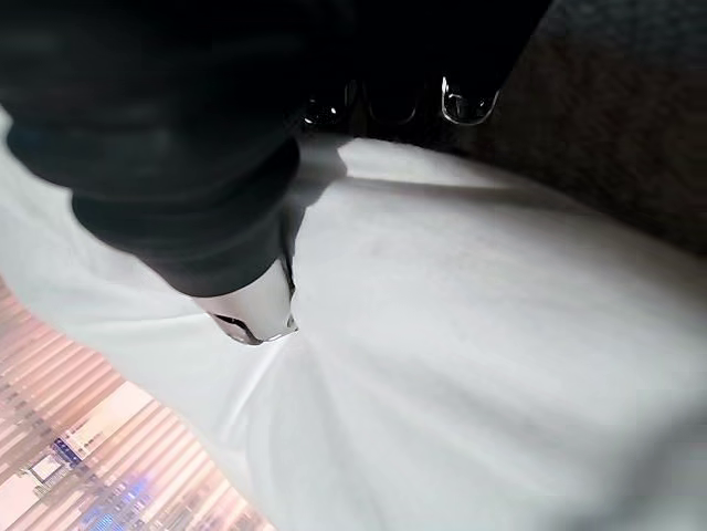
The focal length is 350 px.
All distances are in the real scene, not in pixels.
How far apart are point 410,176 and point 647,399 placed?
58 mm

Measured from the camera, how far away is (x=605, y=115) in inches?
2.41

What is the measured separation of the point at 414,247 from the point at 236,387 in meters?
0.084

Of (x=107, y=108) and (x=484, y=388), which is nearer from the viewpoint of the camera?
(x=107, y=108)

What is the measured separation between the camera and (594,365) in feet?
0.201

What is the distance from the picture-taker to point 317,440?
3.77 inches

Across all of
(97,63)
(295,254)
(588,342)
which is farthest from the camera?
(295,254)

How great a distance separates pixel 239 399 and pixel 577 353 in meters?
0.100

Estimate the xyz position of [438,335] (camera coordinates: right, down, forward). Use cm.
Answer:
(2.0, 1.0, 6.8)

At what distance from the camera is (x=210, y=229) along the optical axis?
0.060 meters

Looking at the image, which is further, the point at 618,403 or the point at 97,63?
the point at 618,403

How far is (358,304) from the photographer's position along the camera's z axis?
76mm

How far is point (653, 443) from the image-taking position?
2.38 inches

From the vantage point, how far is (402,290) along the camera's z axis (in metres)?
0.069

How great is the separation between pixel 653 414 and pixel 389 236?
0.183 feet

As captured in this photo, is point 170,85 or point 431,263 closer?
point 170,85

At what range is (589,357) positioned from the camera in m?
0.061

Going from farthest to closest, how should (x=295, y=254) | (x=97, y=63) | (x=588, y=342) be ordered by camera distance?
(x=295, y=254), (x=588, y=342), (x=97, y=63)

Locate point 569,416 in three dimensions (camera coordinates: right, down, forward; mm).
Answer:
(42, 24, 64)

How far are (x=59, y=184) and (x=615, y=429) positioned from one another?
103 millimetres

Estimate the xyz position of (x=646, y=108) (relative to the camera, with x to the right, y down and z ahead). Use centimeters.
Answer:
(5.1, -2.9, 5.7)

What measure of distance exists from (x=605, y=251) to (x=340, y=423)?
0.067 m

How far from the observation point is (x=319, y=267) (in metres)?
0.080
